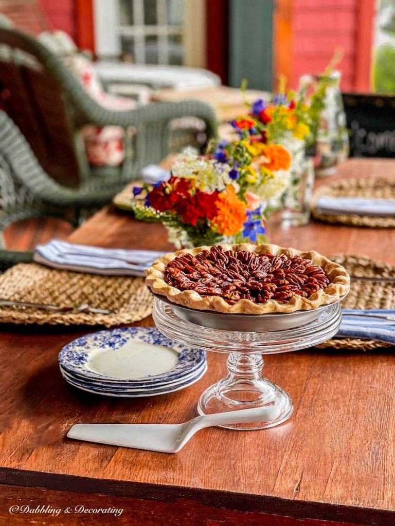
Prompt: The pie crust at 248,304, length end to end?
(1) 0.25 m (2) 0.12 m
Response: 1

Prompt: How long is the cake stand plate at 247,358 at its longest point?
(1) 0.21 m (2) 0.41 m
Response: 1

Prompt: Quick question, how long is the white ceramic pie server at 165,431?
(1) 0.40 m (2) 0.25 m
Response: 2

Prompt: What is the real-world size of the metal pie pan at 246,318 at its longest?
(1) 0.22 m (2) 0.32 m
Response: 1

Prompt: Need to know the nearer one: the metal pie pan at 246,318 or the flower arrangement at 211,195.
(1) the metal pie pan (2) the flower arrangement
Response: 1

